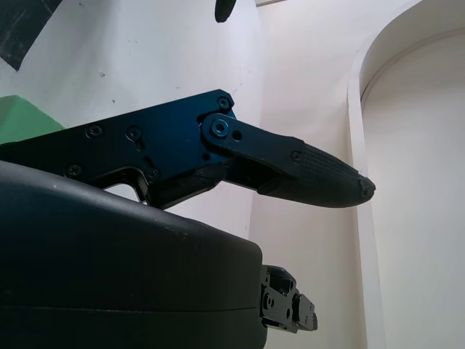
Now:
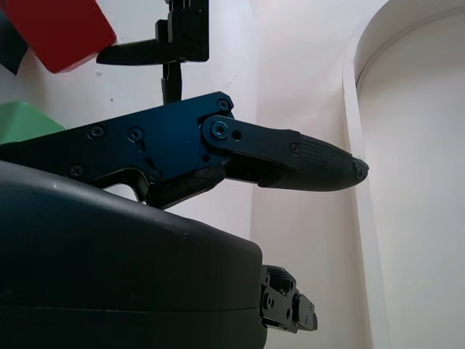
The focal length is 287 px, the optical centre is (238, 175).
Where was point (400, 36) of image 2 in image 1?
[406, 53]
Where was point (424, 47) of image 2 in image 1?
[430, 65]
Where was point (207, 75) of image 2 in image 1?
[212, 82]
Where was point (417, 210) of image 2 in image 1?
[418, 228]
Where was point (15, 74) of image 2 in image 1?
[17, 70]
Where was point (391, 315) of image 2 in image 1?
[389, 334]
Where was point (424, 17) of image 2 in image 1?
[431, 36]
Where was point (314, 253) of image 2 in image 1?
[312, 266]
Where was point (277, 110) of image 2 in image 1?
[281, 121]
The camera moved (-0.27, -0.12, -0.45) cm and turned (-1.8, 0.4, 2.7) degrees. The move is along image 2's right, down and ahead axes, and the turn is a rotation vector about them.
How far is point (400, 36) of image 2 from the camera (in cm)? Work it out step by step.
In image 1: (406, 53)
Lens distortion: small
Without the rotation = (406, 53) rotated by (1.8, -0.4, -2.7) degrees = (400, 35)
Shift in y = 35 - 36 = -1 px, too small to triangulate
Depth ~ 79.9 cm
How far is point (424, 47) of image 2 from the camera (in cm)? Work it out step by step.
In image 1: (430, 65)
Lens distortion: small
Without the rotation = (430, 65) rotated by (1.8, -0.4, -2.7) degrees = (424, 46)
Shift in y = 46 - 47 = -1 px, too small to triangulate
Depth ~ 75.7 cm
